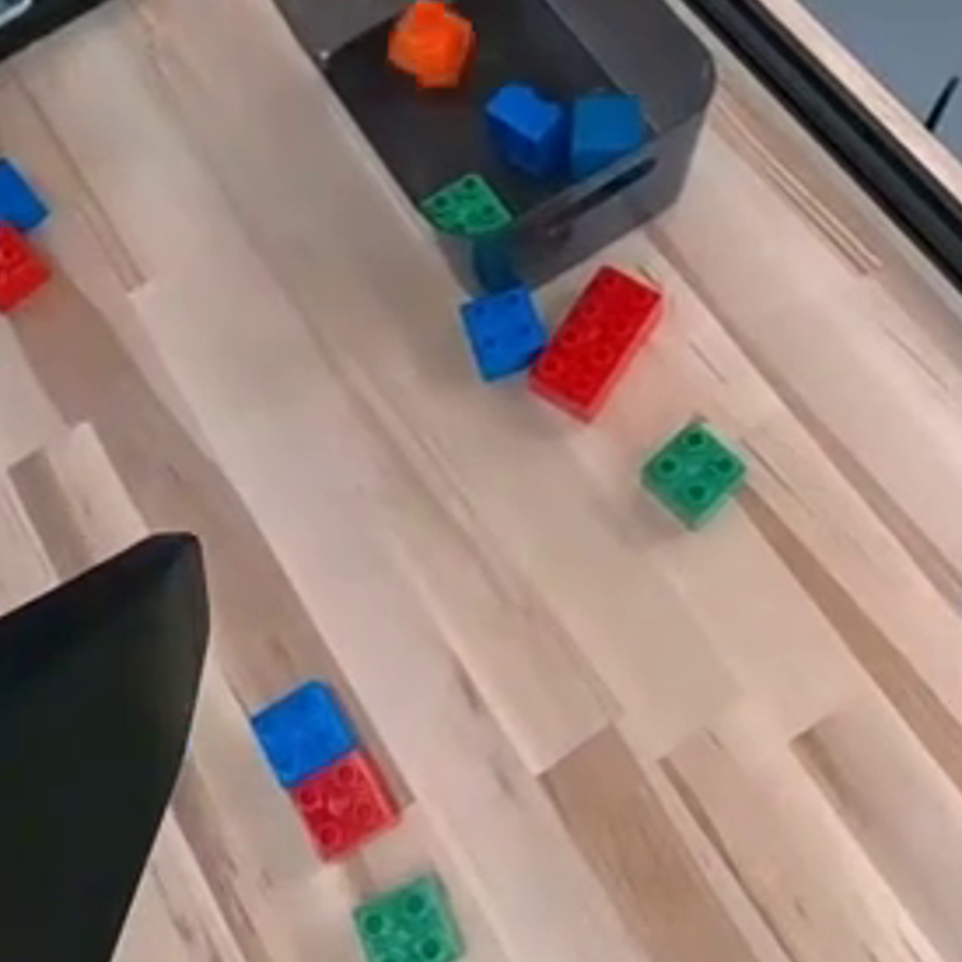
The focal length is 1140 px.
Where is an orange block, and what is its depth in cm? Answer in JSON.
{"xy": [428, 47], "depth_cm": 56.5}
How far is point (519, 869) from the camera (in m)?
0.443
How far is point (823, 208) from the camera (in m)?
0.533
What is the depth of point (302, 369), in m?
0.533
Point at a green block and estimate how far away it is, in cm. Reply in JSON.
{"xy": [407, 928], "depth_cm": 42.4}
